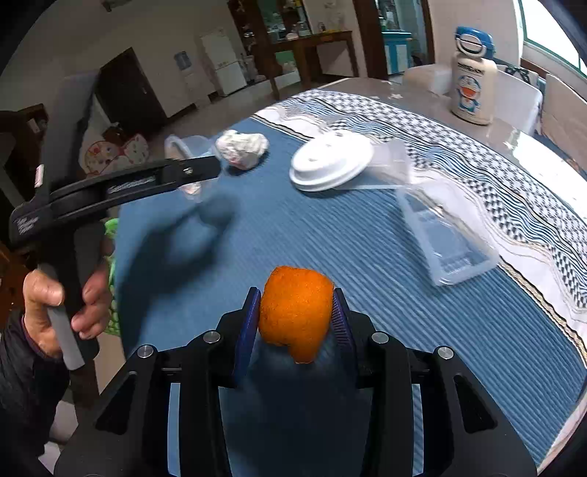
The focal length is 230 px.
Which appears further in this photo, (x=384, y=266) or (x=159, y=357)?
(x=384, y=266)

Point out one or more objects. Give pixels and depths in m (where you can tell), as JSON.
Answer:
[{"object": "crumpled white tissue", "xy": [241, 148], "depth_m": 0.250}, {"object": "blue cloth", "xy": [330, 257], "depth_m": 0.179}, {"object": "cartoon-printed bottle", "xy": [471, 80]}, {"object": "clear plastic box", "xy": [444, 235]}, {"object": "white round lid", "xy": [330, 165], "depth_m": 0.197}]

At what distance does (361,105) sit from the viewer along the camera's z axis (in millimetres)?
335

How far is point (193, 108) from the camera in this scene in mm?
3671

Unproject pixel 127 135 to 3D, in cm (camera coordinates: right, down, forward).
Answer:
(-316.4, -190.9, 305.4)

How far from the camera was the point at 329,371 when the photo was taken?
0.410ft

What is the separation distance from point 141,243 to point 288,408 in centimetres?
27.3

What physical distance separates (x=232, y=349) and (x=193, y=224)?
0.213 meters

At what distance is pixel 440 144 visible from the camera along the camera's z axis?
226 millimetres

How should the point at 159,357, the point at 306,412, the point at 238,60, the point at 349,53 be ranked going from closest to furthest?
the point at 159,357 < the point at 306,412 < the point at 349,53 < the point at 238,60

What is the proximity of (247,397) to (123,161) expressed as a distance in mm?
3054

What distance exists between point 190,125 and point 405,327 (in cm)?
372.8

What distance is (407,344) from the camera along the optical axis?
12.2 centimetres

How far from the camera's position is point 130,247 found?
0.866ft

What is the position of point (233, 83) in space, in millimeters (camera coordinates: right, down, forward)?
(-1168, -2895, 3445)

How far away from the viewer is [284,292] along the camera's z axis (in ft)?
0.361

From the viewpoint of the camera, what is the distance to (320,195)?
224mm
